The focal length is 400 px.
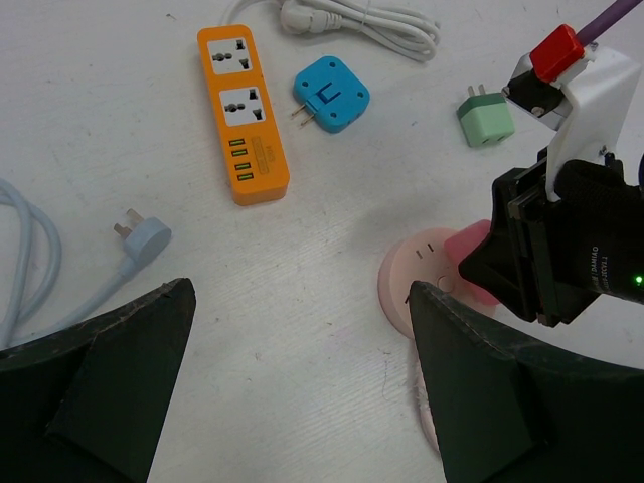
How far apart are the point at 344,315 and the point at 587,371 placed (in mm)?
288

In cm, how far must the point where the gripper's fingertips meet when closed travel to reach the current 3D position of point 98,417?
7.9

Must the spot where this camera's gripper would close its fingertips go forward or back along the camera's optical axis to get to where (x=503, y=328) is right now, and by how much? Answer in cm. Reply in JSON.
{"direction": "back", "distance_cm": 5.4}

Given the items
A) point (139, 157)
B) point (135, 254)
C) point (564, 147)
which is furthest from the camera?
point (139, 157)

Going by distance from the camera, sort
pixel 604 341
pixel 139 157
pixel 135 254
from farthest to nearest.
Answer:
pixel 604 341, pixel 139 157, pixel 135 254

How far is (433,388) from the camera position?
12.0 cm

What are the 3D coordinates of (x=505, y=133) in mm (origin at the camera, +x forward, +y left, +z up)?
(387, -188, 110)

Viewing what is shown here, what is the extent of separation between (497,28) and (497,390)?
0.490m

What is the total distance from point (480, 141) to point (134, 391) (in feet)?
1.255

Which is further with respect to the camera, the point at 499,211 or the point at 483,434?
the point at 499,211

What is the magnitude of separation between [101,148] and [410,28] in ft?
1.010

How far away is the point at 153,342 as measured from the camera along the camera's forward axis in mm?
116

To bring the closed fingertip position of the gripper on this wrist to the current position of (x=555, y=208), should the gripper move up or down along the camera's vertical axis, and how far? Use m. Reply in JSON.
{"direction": "up", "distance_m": 0.036}

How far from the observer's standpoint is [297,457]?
0.317 m

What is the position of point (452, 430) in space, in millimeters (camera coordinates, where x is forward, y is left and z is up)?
(103, -36, -49)

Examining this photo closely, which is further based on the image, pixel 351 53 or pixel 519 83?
pixel 351 53

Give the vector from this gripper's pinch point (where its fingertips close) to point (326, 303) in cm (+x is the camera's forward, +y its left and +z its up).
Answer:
(19.7, -1.6, -3.4)

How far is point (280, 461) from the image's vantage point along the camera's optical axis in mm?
314

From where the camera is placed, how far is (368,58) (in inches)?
15.98

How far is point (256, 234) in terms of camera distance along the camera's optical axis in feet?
1.142

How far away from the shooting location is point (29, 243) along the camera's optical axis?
31.3 cm

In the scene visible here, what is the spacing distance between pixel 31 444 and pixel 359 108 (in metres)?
0.360

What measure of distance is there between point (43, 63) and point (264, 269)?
0.269 meters

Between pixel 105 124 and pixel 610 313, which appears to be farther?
pixel 610 313

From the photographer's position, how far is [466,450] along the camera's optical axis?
93mm

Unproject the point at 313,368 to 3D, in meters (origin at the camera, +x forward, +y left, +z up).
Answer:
(0.333, 0.001, -0.104)

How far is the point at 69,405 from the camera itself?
0.078 metres
